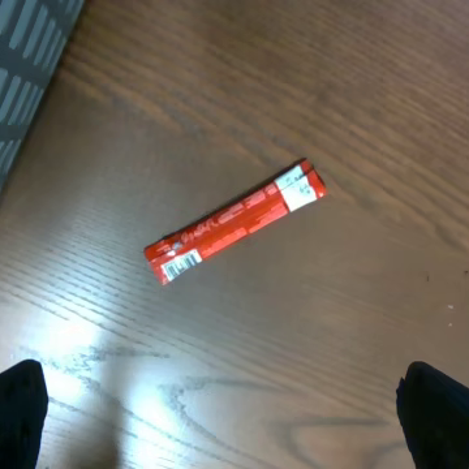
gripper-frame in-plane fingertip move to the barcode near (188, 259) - Left by 1.0 inches, down by 4.1 inches.
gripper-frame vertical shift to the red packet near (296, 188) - Down by 1.9 inches.
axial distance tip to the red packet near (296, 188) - 10.4 inches.
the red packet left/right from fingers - Right by 2.5 inches.
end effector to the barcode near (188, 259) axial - 9.4 inches.
